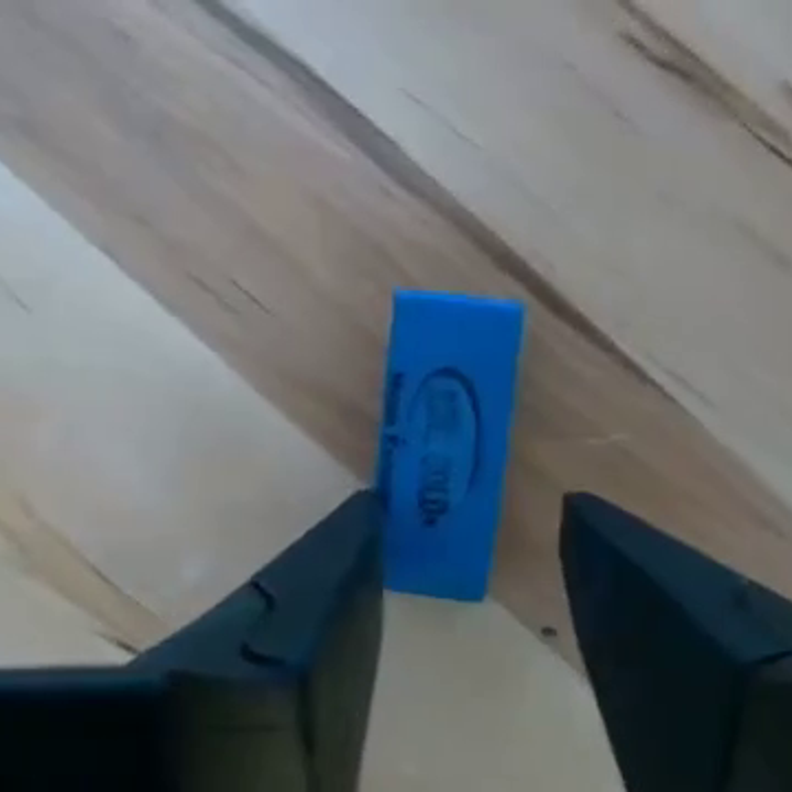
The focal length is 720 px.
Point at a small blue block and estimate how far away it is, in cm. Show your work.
Pixel: (456, 333)
Endpoints: (425, 593), (460, 296)
Span in the image = sqrt((460 - 425)^2 + (593 - 296)^2) = 299 px
Actual span: about 4.6 cm
Distance from the camera = focal length * actual span / span in the image = 720 * 4.6 / 299 = 11.1 cm
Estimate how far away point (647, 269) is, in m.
0.106
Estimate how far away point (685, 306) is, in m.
0.106
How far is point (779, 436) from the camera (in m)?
0.108
